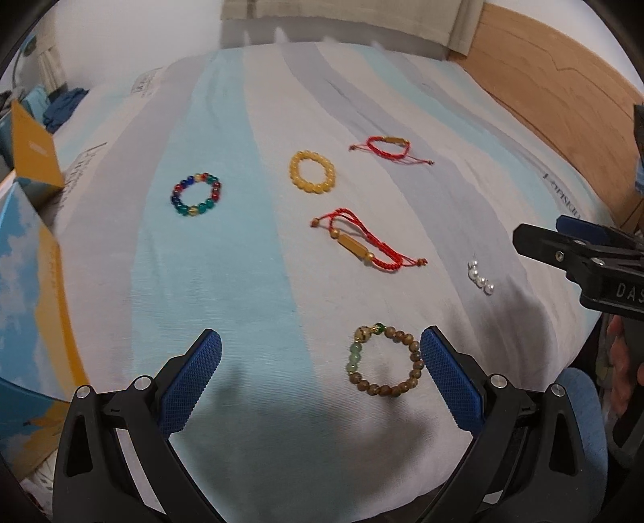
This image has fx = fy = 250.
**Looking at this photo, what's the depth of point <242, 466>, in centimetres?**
12 centimetres

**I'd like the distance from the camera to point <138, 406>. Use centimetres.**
5 centimetres

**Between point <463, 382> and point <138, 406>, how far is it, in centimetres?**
11 centimetres

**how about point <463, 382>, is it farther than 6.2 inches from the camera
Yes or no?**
no

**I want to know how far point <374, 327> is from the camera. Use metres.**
0.18 metres

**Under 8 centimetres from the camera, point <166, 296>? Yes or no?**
no

